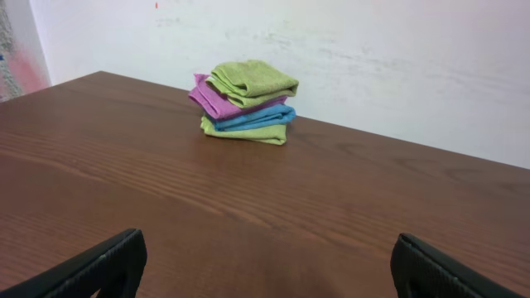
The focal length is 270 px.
Suppose you drive the end effector forward by 20 centimetres. Would you still come up short of the cloth near (221, 110)? Yes or no? Answer: yes
The cloth near (221, 110) is on the left or the right of the end effector? Answer: left
